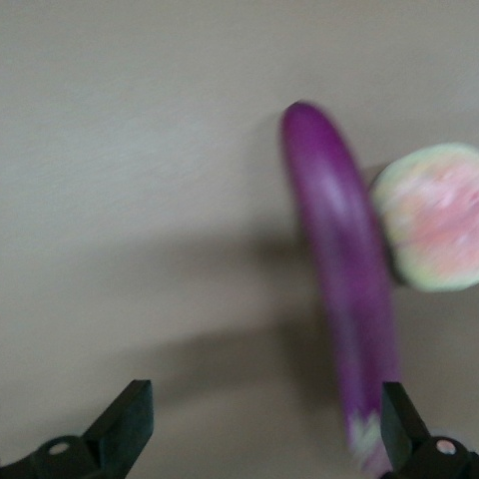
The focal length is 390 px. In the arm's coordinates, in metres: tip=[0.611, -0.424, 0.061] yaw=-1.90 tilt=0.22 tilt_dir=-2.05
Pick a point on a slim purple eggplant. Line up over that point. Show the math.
Slim purple eggplant: at (339, 220)
Going straight down, the gripper lands at: (251, 337)
Offset right in the picture ≈ 0.037 m
Offset up in the picture ≈ 0.070 m
Picture right, in the arm's axes = (cos(yaw), sin(yaw)) = (cos(-1.90), sin(-1.90)) = (-0.323, -0.946)
Picture up, in the arm's axes = (-sin(yaw), cos(yaw)) = (0.946, -0.323)
Move = offset right * picture right + offset up * picture up = 0.037 * (-0.323, -0.946) + 0.070 * (0.946, -0.323) = (0.054, -0.058) m
Target = tip + move = (0.611, -0.424) + (0.054, -0.058) = (0.665, -0.482) m
Length of the move = sqrt(0.054^2 + (-0.058)^2) = 0.079 m
Lined up to begin with (within 0.02 m)? 0.079 >= 0.02, so no
